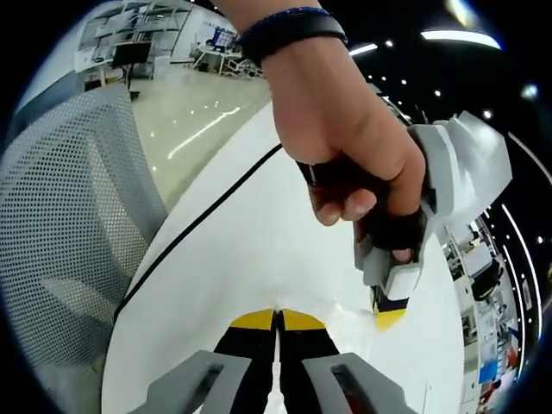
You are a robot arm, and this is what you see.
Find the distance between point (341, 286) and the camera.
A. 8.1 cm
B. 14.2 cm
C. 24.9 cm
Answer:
C.
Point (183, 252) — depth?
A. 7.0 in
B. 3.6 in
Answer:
A.
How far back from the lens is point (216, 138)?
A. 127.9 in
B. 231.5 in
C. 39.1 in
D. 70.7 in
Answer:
D.
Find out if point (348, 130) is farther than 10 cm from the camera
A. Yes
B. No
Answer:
B.
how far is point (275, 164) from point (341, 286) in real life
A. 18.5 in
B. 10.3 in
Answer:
B.
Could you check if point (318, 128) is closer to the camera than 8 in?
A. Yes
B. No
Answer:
A.
